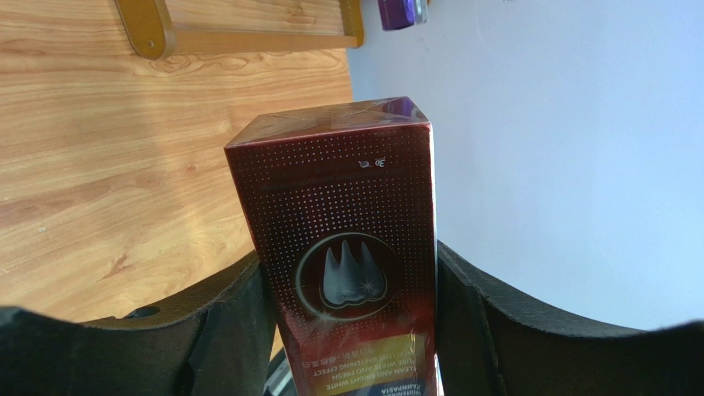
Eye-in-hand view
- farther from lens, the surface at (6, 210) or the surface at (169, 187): The surface at (169, 187).
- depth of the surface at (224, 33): 36.4 cm.
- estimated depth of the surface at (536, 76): 61.5 cm.
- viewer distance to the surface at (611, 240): 64.9 cm.
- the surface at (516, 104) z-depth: 64.2 cm.
